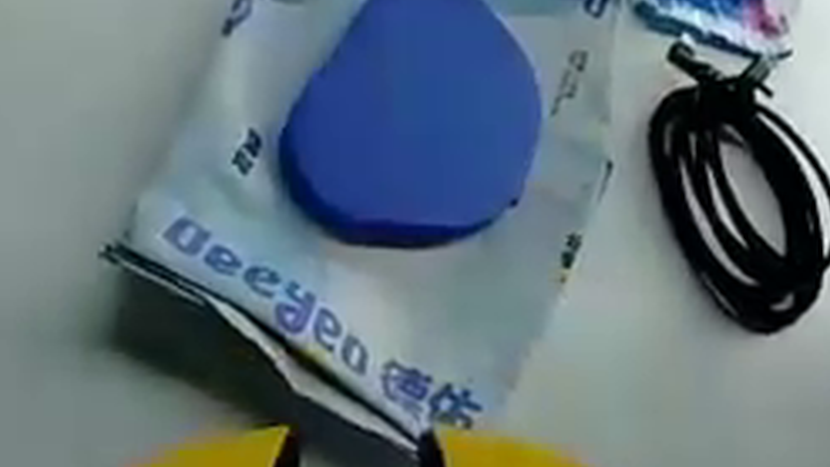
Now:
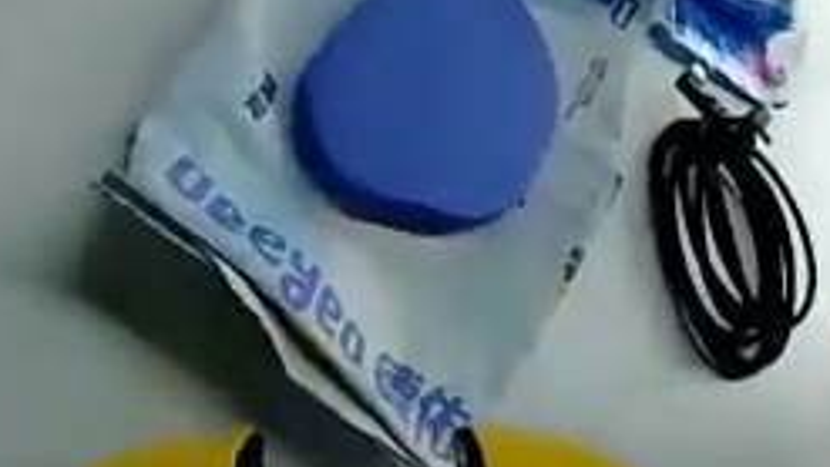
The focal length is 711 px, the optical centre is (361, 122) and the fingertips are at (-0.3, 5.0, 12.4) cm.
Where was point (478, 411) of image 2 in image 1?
[489, 401]
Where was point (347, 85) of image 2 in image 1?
[328, 127]
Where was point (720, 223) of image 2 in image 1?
[728, 184]
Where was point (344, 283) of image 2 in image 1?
[343, 304]
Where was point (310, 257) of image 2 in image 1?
[306, 285]
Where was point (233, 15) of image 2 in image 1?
[212, 84]
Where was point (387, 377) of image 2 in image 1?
[394, 382]
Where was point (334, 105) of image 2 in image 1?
[317, 147]
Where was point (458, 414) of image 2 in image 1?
[468, 407]
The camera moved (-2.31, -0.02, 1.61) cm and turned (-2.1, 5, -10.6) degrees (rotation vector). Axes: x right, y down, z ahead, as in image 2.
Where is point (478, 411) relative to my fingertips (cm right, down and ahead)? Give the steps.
Match in image 1: (489, 401)
Lens distortion: large, but it mostly cancels out here
Corrected for the turn = (489, 401) rotated by (2.1, -5, 10.6) degrees = (375, 382)
Shift in x = 375 - 478 = -103 px
Pixels from centre = 375 - 361 = 14 px
Depth = (focal length * move right - pixels from centre * move ahead) / shift = (711 * (-2.31) - 14 * 1.61) / (-103) = (-1642.41 - 22.54) / (-103) = -1664.95 / (-103) = 16.2 cm
Right of the camera ~ 2.9 cm
Down from the camera ~ 7.0 cm
From the fingertips = (right, down, depth) - fingertips = (2.9, 7.0, 16.2) - (-0.3, 5.0, 12.4) = (3.2, 2.0, 3.8) cm
Between the fingers? no
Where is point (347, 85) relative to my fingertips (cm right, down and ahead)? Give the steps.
Match in image 1: (328, 127)
Lens distortion: small
Corrected for the turn = (328, 127) rotated by (2.1, -5, 10.6) degrees = (268, 89)
Shift in x = 268 - 347 = -79 px
Pixels from centre = 268 - 361 = -93 px
Depth = (focal length * move right - pixels from centre * move ahead) / shift = (711 * (-2.31) - (-93) * 1.61) / (-79) = (-1642.41 - (-149.73)) / (-79) = -1492.68 / (-79) = 18.9 cm
Right of the camera = (x - centre x) * depth / focal length = (347 - 361) * 18.9 / 711 = -0.4 cm
Down from the camera = (y - centre y) * depth / focal length = (85 - 122) * 18.9 / 711 = -1.0 cm
From the fingertips = (right, down, depth) - fingertips = (-0.4, -1.0, 18.9) - (-0.3, 5.0, 12.4) = (-0.1, -6.0, 6.5) cm
Between the fingers? no
